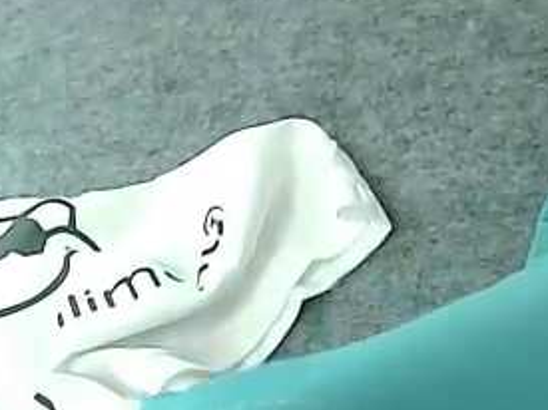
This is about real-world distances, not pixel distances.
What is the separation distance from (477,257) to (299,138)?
0.251 feet

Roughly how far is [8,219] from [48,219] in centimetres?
1.9

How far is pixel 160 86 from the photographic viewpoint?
40.3 centimetres

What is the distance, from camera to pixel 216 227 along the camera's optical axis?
1.060 ft

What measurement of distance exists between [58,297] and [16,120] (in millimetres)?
135

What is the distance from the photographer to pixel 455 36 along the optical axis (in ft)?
1.231

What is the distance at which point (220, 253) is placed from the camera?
0.311m

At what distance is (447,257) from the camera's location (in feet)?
1.036

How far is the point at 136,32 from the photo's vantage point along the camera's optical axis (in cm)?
42.8

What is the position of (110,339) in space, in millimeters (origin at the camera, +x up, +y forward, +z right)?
(-43, 284, -53)

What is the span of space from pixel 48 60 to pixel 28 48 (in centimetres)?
1.7

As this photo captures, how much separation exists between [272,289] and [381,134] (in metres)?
0.082

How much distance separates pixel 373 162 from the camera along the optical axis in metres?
0.348

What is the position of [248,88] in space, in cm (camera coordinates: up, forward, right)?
(4.9, 38.9, -1.1)

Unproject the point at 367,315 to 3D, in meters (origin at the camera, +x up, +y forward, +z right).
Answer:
(-0.038, 0.310, 0.032)

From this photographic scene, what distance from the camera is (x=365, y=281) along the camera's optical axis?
0.318 m

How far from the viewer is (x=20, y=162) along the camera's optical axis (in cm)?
39.7

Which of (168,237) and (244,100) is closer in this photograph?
(168,237)

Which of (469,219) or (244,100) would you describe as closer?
(469,219)
